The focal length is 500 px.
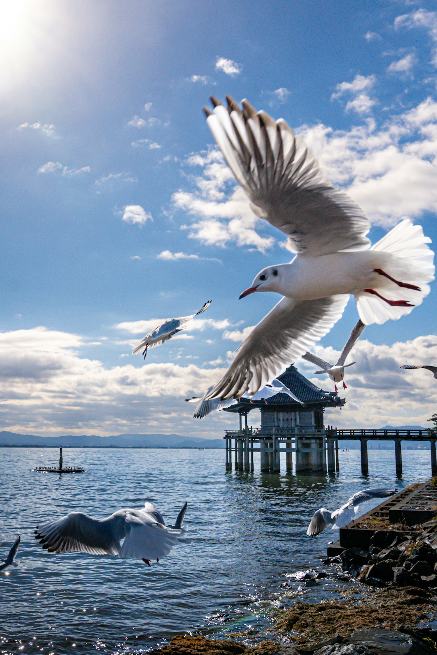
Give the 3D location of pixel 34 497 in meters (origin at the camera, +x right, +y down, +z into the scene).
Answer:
(-10.52, 9.70, 28.68)

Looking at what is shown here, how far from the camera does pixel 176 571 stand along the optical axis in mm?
11521

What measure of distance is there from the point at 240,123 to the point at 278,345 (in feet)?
6.57

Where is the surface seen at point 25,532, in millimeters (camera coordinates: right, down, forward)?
(-6422, 6828, 16684)

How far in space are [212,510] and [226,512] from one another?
3.34 ft

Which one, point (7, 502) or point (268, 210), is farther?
point (7, 502)

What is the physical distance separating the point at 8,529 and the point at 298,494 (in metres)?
15.6

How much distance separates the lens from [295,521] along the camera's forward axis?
1821 cm

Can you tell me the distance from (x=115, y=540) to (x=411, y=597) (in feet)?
15.9

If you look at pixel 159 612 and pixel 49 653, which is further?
pixel 159 612

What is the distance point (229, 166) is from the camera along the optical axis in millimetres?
2096

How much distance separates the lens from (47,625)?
828 cm

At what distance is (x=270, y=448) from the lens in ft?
140

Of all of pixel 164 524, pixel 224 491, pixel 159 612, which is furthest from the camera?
pixel 224 491

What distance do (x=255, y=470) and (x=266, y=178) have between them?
48.6m

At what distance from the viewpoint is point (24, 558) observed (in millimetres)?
13113

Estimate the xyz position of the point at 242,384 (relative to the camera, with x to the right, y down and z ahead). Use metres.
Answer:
(0.16, 0.39, 3.43)

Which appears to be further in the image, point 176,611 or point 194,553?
point 194,553

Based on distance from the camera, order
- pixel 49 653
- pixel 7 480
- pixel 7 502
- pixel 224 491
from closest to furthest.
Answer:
pixel 49 653 < pixel 7 502 < pixel 224 491 < pixel 7 480

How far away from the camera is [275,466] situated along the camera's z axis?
42712mm

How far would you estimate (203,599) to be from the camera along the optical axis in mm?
9521

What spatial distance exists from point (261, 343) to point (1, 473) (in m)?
56.4

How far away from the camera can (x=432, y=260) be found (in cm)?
266
